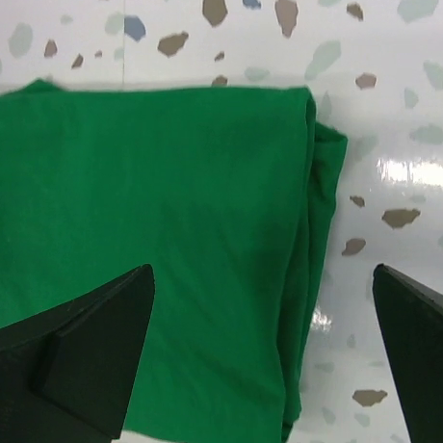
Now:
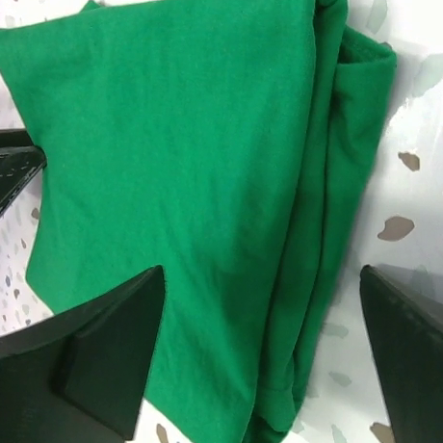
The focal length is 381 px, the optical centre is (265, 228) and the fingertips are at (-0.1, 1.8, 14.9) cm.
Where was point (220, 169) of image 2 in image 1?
[226, 222]
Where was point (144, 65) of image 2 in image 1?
[134, 142]
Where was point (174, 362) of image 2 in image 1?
[203, 392]
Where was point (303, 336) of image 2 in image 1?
[302, 339]
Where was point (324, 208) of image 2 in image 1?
[310, 239]
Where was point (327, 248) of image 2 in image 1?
[314, 268]
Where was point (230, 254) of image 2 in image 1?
[249, 289]
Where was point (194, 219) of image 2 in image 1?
[203, 266]
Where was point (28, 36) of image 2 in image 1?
out of view
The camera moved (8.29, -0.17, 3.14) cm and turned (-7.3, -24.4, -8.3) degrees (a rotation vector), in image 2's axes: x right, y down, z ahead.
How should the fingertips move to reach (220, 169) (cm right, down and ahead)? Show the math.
Match in image 1: (226, 222)
Lens distortion: small
Corrected for the turn = (226, 222) rotated by (7.3, 24.4, 8.3) degrees = (398, 177)
Shift in x = 398 - 220 = 178 px
Pixels from centre = 398 - 265 = 133 px
Depth = (focal length * move right - pixels from centre * move ahead) / shift = (381 * 8.29 - 133 * 3.14) / 178 = (3158.49 - 417.62) / 178 = 2740.87 / 178 = 15.4 cm
Right of the camera = (x - centre x) * depth / focal length = (220 - 265) * 15.4 / 381 = -1.8 cm
Down from the camera = (y - centre y) * depth / focal length = (169 - 228) * 15.4 / 381 = -2.4 cm
Offset = (right, down, depth) - fingertips = (-1.8, -2.4, 15.4) - (-0.1, 1.8, 14.9) = (-1.7, -4.2, 0.5) cm
Between the fingers? no
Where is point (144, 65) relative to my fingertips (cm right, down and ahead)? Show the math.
Match in image 1: (134, 142)
Lens distortion: small
Corrected for the turn = (134, 142) rotated by (7.3, 24.4, 8.3) degrees = (316, 87)
Shift in x = 316 - 144 = 172 px
Pixels from centre = 316 - 265 = 51 px
Depth = (focal length * move right - pixels from centre * move ahead) / shift = (381 * 8.29 - 51 * 3.14) / 172 = (3158.49 - 160.14) / 172 = 2998.35 / 172 = 17.4 cm
Right of the camera = (x - centre x) * depth / focal length = (144 - 265) * 17.4 / 381 = -5.5 cm
Down from the camera = (y - centre y) * depth / focal length = (65 - 228) * 17.4 / 381 = -7.4 cm
Offset = (right, down, depth) - fingertips = (-5.5, -7.4, 17.4) - (-0.1, 1.8, 14.9) = (-5.4, -9.2, 2.5) cm
Between the fingers? no
